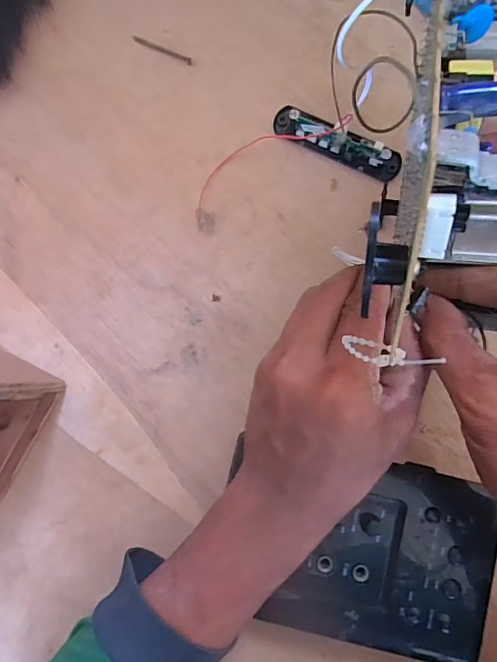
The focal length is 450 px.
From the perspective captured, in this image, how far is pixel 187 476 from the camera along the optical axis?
33.0 cm

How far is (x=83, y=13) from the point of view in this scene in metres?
0.362

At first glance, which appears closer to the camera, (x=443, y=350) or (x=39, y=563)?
(x=443, y=350)

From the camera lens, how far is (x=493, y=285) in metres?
0.210

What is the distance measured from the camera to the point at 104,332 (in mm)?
340

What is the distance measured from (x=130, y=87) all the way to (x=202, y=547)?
0.341m

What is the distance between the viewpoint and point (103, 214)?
0.347m

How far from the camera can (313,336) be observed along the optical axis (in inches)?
8.36

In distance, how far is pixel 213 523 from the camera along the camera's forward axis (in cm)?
24.8

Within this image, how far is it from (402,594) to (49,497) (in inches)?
9.79

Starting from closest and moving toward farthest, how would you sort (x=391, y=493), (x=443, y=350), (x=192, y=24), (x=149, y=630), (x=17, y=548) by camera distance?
(x=443, y=350)
(x=149, y=630)
(x=391, y=493)
(x=17, y=548)
(x=192, y=24)

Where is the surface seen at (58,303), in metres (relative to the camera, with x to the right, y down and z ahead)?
(-0.146, -0.021, 0.342)

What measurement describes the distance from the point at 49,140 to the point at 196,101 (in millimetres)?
120

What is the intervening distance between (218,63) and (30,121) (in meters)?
0.156

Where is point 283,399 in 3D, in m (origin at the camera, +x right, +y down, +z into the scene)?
(0.016, 0.032, 0.209)

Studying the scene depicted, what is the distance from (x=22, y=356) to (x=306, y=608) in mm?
261

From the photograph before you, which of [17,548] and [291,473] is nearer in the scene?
[291,473]

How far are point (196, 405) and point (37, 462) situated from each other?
12.4 cm

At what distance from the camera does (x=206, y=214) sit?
0.345 metres

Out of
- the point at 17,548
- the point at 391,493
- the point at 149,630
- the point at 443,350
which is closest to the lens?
the point at 443,350

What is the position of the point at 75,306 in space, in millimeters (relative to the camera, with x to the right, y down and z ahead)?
(-132, -19, 341)

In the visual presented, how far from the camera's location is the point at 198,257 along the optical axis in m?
0.345

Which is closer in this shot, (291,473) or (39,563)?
(291,473)
